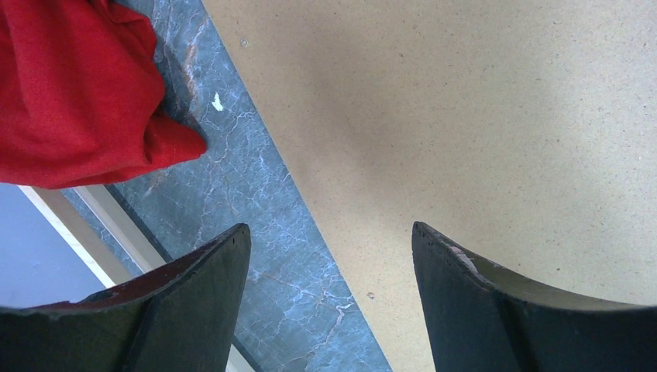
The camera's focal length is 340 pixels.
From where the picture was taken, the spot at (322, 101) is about 7.3 in away.
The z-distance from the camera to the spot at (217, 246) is 4.3 in.
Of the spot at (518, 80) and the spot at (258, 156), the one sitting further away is the spot at (258, 156).
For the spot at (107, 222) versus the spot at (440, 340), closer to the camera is the spot at (440, 340).
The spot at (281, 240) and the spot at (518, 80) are 6.7 in apart.
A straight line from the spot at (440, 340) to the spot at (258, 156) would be 5.9 in long.
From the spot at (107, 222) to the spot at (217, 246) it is 7.6 in.
